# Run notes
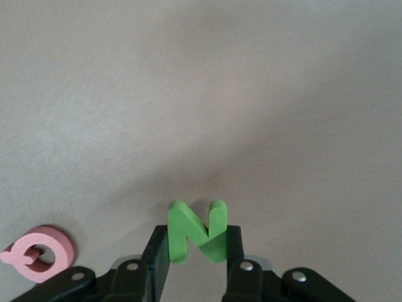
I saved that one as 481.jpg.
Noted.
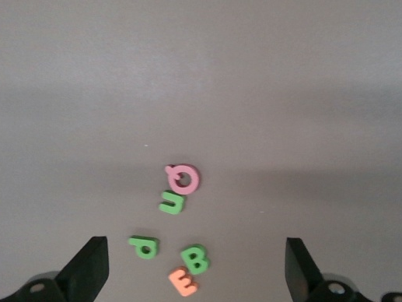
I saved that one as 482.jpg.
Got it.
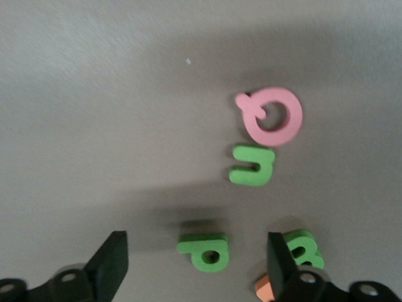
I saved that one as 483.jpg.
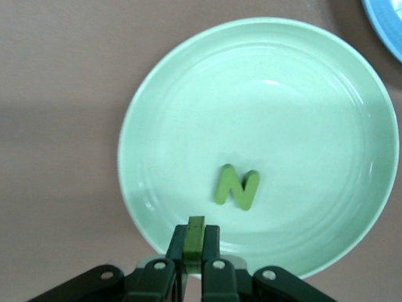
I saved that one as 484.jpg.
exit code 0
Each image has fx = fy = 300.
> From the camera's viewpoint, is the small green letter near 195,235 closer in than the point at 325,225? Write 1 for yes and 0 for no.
1
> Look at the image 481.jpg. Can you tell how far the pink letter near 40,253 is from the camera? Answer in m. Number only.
0.189
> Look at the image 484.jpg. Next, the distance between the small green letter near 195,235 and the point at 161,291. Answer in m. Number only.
0.049
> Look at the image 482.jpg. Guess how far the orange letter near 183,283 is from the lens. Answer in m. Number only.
0.352
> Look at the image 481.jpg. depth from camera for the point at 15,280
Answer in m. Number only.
0.193
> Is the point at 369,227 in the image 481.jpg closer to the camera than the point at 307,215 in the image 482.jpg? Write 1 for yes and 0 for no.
1
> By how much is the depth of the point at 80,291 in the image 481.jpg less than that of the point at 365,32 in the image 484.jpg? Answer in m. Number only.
0.102
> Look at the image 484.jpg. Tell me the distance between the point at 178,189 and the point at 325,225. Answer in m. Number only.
0.123
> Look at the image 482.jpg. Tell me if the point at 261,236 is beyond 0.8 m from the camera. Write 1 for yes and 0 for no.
0
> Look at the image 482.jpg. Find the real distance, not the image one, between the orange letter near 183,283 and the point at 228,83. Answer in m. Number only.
0.231
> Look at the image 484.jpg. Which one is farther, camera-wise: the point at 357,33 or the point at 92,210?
point at 92,210
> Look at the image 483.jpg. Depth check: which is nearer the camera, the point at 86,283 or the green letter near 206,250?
point at 86,283
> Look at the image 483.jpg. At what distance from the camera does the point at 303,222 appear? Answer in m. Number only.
0.192
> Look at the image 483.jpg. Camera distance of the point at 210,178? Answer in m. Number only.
0.185
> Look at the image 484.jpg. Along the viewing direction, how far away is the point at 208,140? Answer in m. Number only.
0.228
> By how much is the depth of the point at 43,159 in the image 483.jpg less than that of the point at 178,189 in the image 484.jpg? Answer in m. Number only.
0.052
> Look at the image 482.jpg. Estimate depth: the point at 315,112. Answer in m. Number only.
0.295
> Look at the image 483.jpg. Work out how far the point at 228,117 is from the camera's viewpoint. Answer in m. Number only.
0.173
